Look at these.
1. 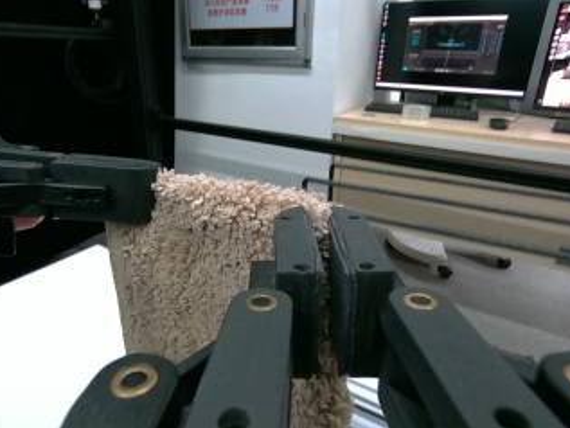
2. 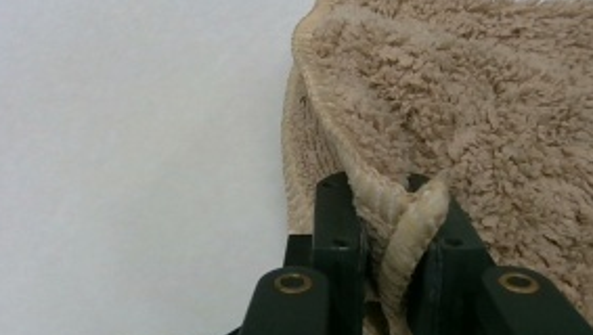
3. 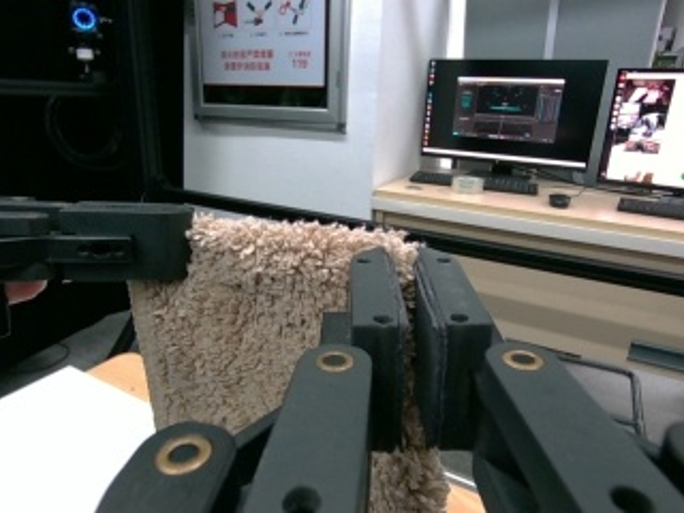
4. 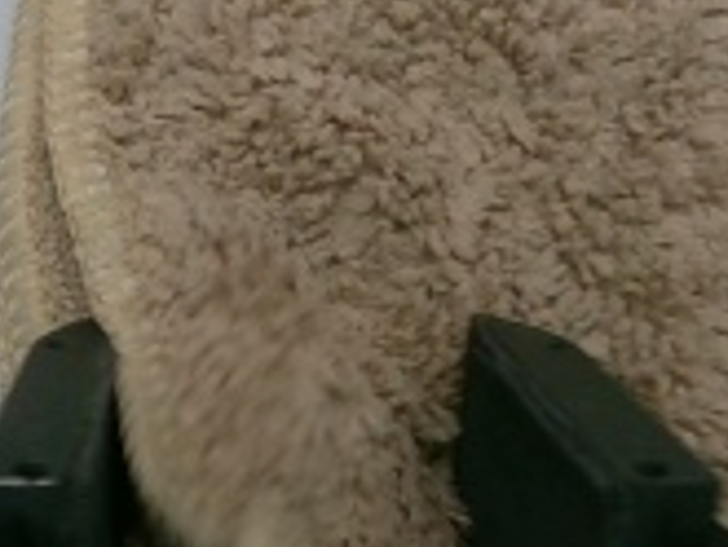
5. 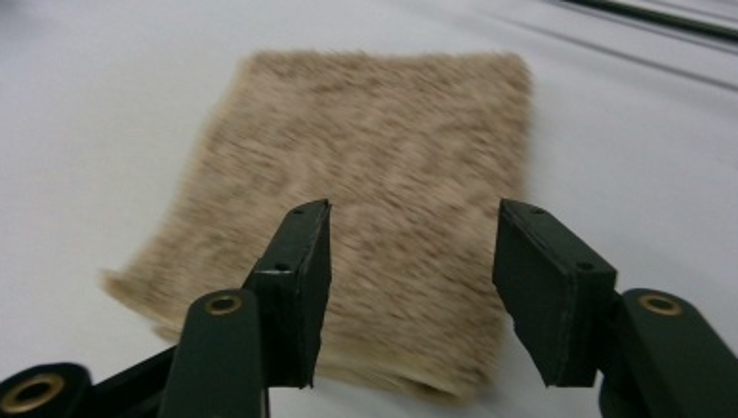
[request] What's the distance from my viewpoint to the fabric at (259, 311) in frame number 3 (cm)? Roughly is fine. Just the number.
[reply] 15
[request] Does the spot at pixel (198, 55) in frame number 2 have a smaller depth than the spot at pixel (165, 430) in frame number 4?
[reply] no
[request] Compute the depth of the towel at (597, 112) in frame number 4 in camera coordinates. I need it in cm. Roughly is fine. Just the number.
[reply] 11
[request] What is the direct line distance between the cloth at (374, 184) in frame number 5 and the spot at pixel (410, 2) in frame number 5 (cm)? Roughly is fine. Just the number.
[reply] 12
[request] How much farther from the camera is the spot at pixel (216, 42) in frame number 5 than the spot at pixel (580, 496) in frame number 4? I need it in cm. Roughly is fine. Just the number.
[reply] 17
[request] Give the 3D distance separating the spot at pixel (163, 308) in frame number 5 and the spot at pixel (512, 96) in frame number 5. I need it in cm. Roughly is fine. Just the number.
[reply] 16
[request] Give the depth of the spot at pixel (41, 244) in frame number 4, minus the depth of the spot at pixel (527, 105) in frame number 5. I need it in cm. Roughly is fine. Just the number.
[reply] -7
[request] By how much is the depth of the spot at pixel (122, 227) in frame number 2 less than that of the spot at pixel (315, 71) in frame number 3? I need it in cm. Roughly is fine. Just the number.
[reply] 133
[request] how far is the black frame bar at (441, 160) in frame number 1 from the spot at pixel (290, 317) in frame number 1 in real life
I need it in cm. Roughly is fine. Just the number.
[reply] 106
